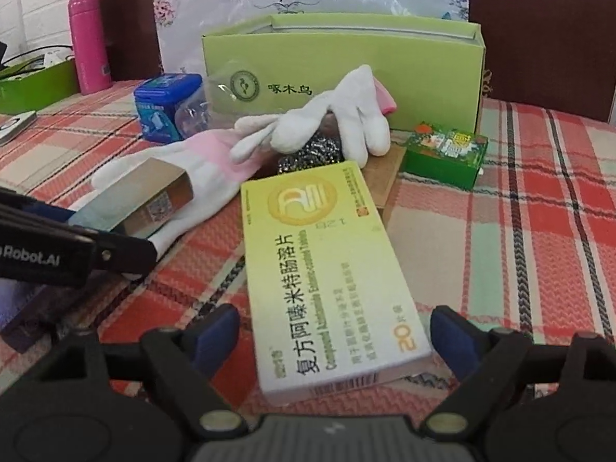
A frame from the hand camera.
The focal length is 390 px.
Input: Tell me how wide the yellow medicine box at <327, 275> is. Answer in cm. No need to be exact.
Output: 6 cm
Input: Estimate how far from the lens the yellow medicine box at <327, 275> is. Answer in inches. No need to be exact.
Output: 6 in
